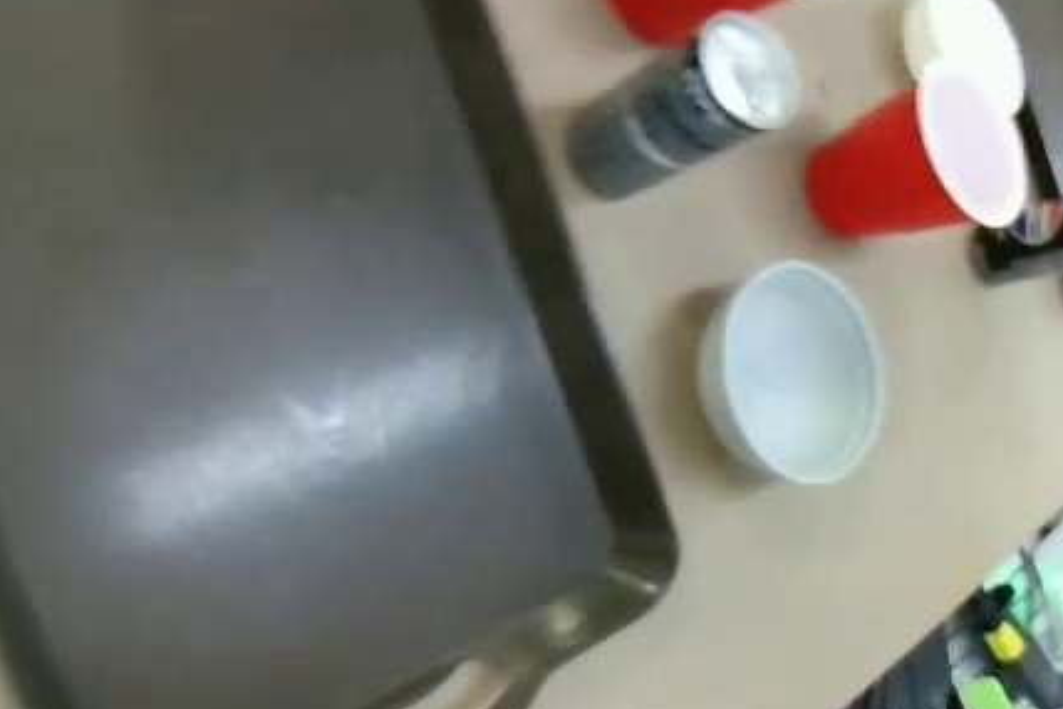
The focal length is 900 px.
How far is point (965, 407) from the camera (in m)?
0.607
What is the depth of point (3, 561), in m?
0.258
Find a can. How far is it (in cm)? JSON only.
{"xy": [712, 92], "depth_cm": 34.8}
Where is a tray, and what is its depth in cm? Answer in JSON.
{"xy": [278, 430], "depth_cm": 33.3}
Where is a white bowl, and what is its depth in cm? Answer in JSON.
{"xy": [791, 355], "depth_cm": 49.8}
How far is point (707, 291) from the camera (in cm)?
47.5
